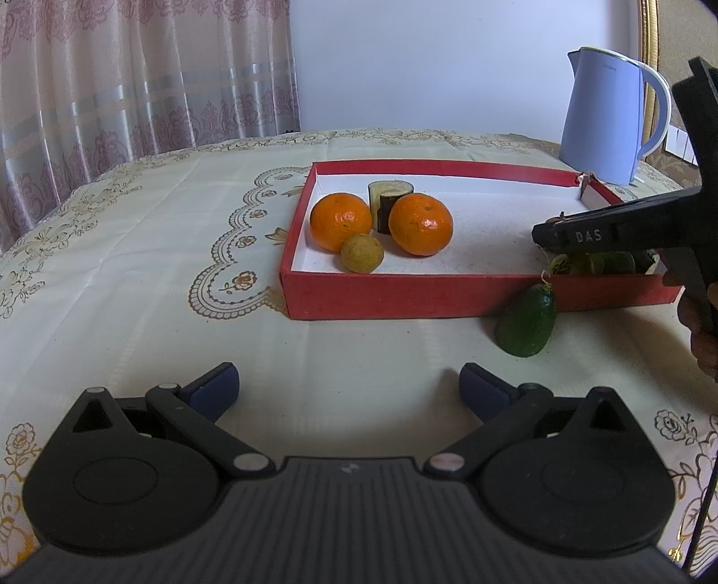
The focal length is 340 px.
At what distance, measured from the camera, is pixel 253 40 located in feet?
3.046

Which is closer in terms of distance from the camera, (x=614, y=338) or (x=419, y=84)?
(x=614, y=338)

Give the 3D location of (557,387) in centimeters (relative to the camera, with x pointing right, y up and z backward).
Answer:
(10.7, -5.3, -14.3)

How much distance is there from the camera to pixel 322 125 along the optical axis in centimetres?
121.8

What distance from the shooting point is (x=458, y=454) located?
0.204 ft

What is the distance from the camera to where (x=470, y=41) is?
843 millimetres

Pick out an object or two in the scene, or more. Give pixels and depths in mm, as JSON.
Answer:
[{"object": "red tray", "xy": [404, 301], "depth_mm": 178}, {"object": "dark green fruit", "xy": [527, 324], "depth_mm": 154}, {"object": "small yellow-green fruit", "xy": [361, 253], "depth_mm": 208}, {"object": "dark cut cylinder", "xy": [387, 195], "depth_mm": 244}, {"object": "blue kettle", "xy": [601, 121], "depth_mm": 382}]

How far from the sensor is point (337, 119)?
1.182 metres

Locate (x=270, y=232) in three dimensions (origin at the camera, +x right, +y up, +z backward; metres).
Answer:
(-0.067, 0.044, -0.277)

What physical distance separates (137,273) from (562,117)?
1.260m

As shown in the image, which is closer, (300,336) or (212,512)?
(212,512)

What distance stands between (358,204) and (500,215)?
148mm

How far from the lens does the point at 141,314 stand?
0.645ft

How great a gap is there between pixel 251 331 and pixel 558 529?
0.175 metres

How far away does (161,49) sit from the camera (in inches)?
25.04

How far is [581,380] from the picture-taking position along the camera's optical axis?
14.4 centimetres

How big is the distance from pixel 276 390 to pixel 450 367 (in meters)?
0.087

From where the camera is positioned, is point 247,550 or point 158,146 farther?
point 158,146
